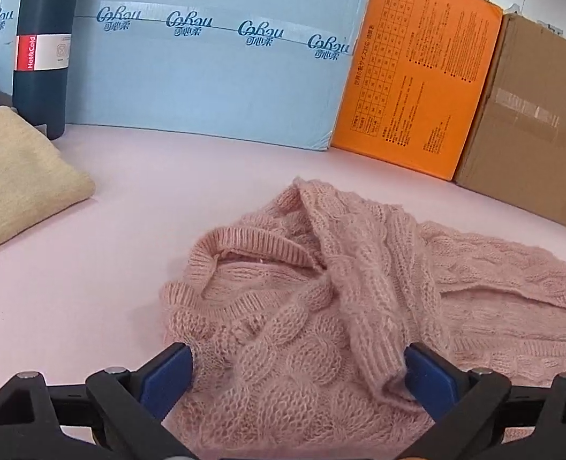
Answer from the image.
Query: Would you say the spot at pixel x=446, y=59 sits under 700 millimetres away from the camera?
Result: Yes
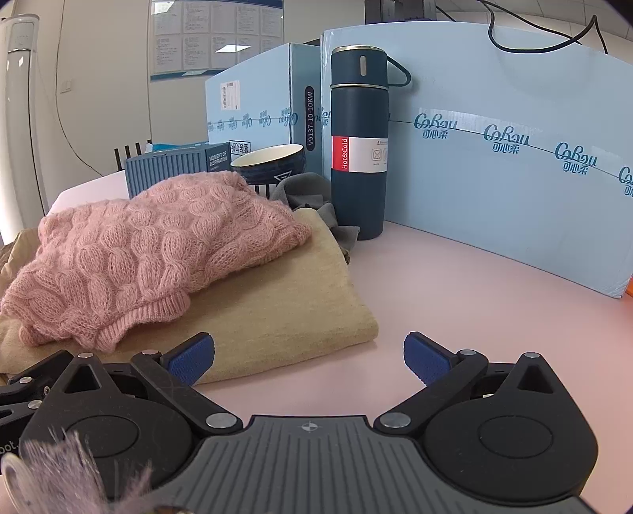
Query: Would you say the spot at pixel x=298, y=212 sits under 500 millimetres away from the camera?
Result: Yes
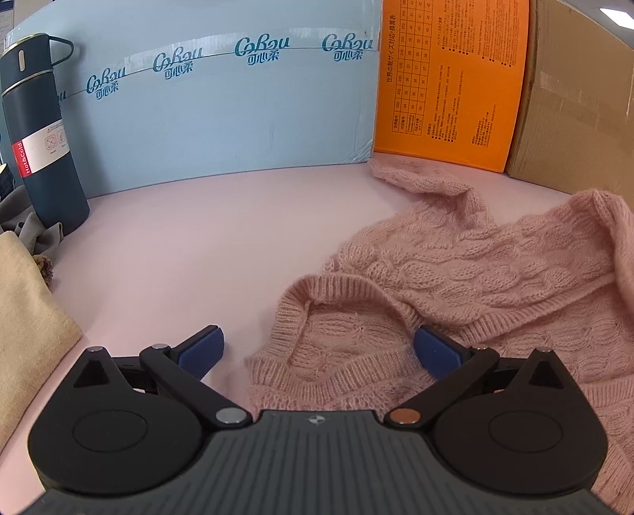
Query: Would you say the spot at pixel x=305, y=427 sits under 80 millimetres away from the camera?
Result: Yes
